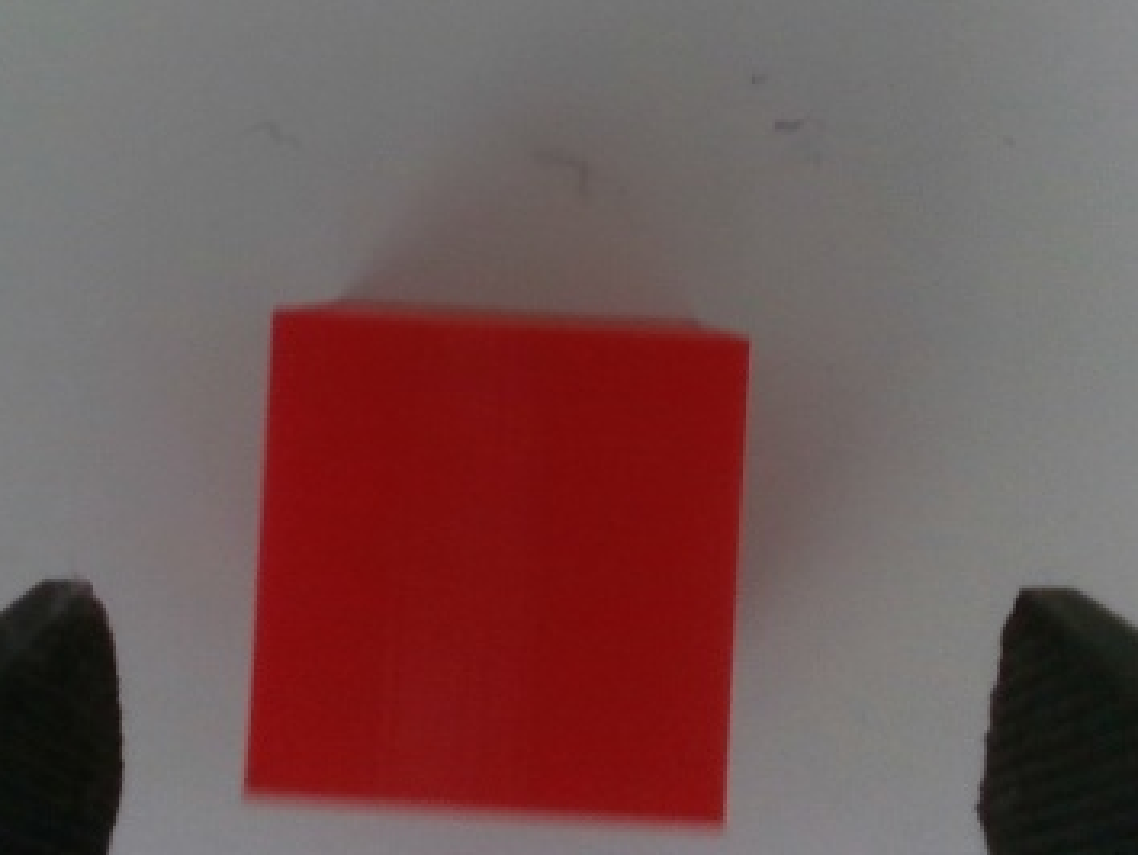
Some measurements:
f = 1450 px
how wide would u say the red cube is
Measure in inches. 2.0in.
